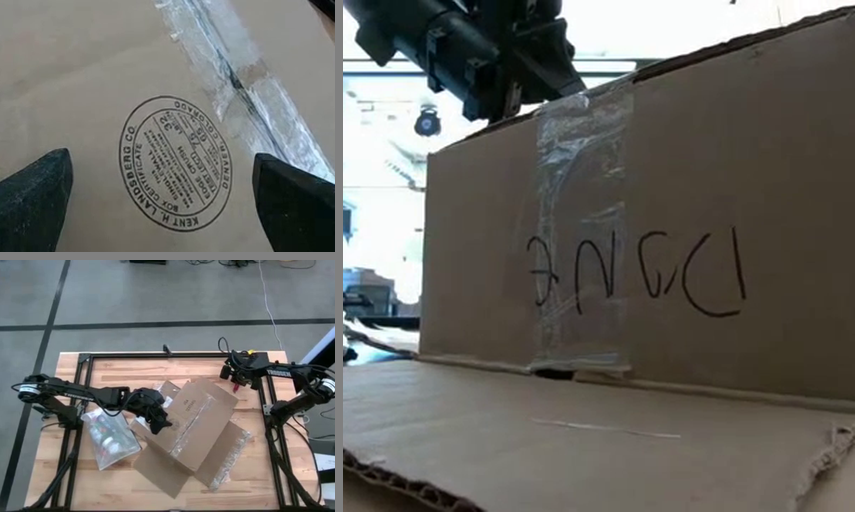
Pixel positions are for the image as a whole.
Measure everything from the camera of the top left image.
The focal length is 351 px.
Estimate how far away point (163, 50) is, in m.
0.151
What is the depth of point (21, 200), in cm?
7.2
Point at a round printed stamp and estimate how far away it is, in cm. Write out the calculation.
Location: (174, 165)
Endpoints: (139, 105), (210, 223)
Apparent size = √((210 - 139)² + (223 - 105)²) = 138 px
True size ≈ 5.3 cm
Depth = focal length × true size / apparent size = 351 × 5.3 / 138 = 13.5 cm
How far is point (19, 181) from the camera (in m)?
0.083
